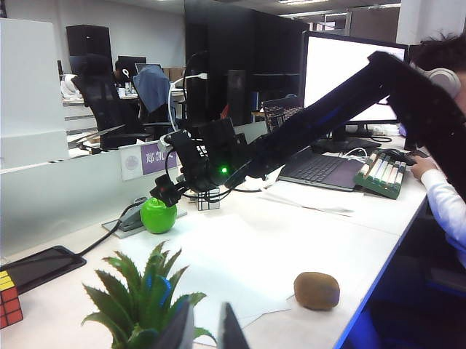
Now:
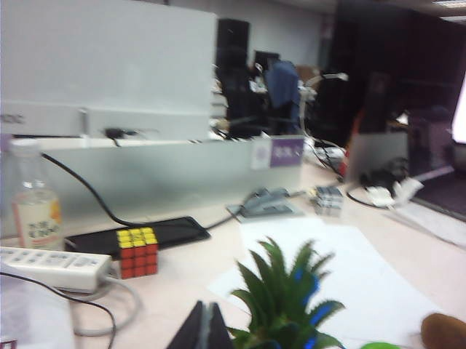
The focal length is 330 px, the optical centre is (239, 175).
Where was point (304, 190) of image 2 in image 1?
hidden
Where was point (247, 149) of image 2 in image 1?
[115, 160]
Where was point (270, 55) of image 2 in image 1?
[137, 60]
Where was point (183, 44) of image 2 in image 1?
[14, 56]
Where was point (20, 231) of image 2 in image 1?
out of view
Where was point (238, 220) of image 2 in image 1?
[117, 236]
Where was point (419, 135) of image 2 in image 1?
[276, 121]
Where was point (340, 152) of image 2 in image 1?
hidden
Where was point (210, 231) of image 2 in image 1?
[85, 256]
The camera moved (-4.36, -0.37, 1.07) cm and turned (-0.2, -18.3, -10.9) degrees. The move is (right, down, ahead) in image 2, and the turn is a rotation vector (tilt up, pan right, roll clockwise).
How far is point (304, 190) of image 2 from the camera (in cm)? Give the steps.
Match in image 1: hidden, so can't triangulate
Depth by eye: about 97.2 cm
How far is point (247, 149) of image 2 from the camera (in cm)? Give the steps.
Match in image 1: (115, 160)
Lens distortion: small
Without the rotation = (115, 160) rotated by (0.2, 18.3, 10.9) degrees = (230, 148)
Shift in x = 230 - 247 = -17 px
Pixels from centre = 230 - 239 = -9 px
Depth = (focal length * move right - pixels from centre * move ahead) / shift = (330 * (-4.36) - (-9) * 1.07) / (-17) = (-1438.8 - (-9.63)) / (-17) = -1429.17 / (-17) = 84.1 cm
